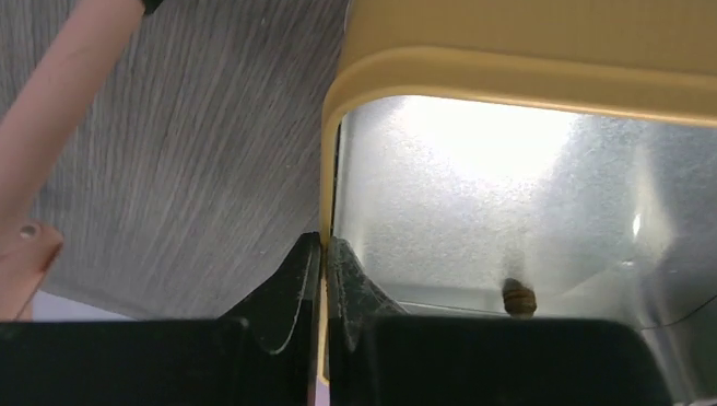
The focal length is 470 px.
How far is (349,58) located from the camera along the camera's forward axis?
0.106 meters

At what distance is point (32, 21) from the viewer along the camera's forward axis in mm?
149

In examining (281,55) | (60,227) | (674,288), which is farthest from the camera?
(60,227)

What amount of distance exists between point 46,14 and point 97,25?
6.1cm

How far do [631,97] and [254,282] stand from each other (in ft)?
0.729

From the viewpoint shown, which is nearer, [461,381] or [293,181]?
[461,381]

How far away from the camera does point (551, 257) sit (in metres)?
0.218

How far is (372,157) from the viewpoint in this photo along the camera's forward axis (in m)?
0.173

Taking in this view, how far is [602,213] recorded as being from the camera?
7.54 inches

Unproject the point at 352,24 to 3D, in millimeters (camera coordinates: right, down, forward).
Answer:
(-2, -45, 118)

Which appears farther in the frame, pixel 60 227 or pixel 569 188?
pixel 60 227

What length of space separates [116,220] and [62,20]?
0.381ft

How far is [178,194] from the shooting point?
215 millimetres

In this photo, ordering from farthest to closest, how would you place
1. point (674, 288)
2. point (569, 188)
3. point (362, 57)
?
1. point (674, 288)
2. point (569, 188)
3. point (362, 57)

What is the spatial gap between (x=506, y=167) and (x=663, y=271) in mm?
103

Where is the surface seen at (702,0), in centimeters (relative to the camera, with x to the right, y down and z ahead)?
(8.4, -4.9, 11.8)

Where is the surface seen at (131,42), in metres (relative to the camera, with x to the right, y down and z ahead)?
(-0.077, -0.054, 0.153)

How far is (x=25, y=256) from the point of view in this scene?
198 mm

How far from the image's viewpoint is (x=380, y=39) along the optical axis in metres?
0.103

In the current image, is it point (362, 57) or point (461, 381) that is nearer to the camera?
point (461, 381)

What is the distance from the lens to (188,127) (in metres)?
0.182

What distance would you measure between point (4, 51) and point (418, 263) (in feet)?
0.617

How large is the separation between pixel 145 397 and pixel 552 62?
0.313ft
